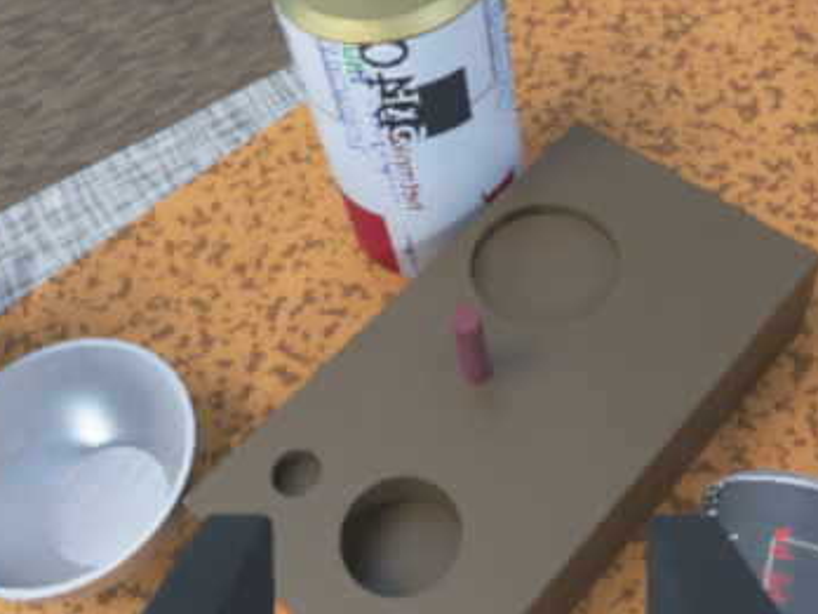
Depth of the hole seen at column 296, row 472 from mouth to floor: 8 mm
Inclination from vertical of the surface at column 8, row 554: 34 degrees
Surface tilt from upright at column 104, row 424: 40 degrees
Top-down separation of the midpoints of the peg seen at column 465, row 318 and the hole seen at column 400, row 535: 51 mm
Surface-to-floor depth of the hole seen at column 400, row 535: 19 mm
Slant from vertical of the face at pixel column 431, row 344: 90 degrees
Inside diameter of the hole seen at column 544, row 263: 46 mm
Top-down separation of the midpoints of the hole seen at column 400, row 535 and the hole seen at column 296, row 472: 36 mm
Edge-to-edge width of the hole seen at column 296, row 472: 14 mm
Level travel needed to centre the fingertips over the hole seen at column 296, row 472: 95 mm
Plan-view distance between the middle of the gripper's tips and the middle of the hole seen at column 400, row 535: 62 mm
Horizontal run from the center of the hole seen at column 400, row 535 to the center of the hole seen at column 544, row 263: 94 mm
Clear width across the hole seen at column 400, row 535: 33 mm
